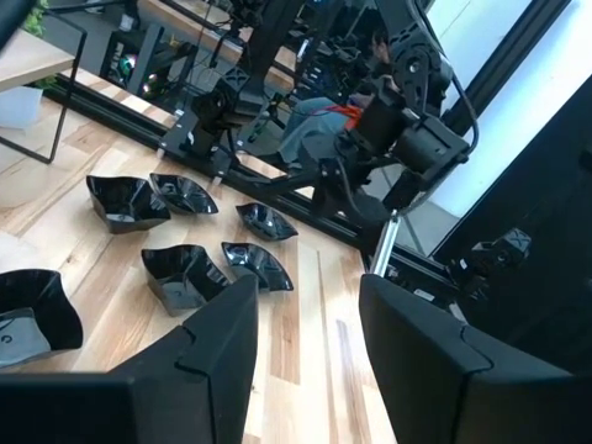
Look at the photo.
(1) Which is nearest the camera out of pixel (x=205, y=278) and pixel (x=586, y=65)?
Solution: pixel (x=205, y=278)
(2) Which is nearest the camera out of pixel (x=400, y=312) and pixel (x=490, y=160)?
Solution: pixel (x=400, y=312)
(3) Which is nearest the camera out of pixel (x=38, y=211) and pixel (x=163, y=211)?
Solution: pixel (x=38, y=211)
